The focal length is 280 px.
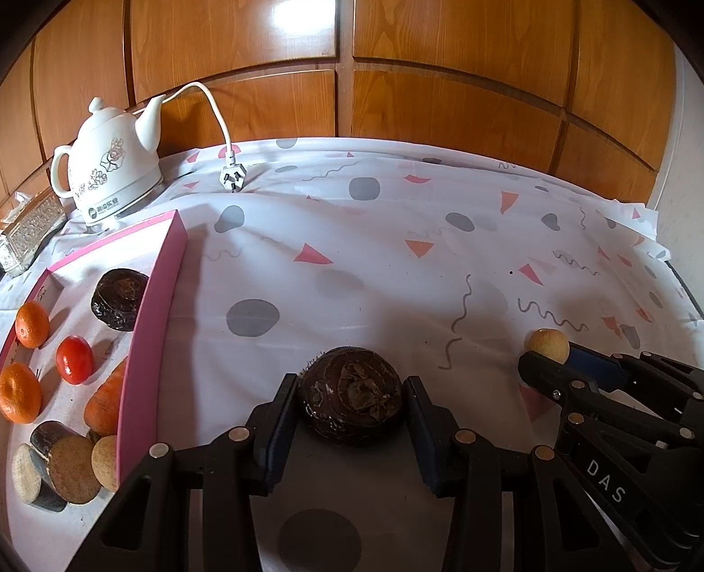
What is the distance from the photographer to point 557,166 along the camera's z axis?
0.375 m

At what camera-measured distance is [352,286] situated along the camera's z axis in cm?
17.3

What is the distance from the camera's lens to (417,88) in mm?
328

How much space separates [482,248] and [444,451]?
0.198 metres

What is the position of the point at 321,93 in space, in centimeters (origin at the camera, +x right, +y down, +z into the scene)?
(-4.5, -29.0, 33.9)

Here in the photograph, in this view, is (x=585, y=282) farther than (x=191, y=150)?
No

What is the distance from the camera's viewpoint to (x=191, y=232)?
0.217 metres

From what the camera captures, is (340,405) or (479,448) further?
(340,405)

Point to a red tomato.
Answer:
[74,359]

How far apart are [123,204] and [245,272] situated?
0.279 meters

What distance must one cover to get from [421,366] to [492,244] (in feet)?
0.522

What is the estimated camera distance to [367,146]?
1.215ft

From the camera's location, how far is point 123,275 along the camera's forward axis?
0.130 meters

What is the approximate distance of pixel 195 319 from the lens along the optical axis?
0.467 feet

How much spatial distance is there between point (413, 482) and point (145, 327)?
141 mm

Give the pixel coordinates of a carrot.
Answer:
(106, 403)

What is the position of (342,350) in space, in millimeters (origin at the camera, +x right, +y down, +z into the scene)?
(-4, 27, 113)

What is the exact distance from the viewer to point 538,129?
1.111 ft

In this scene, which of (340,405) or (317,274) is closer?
(340,405)
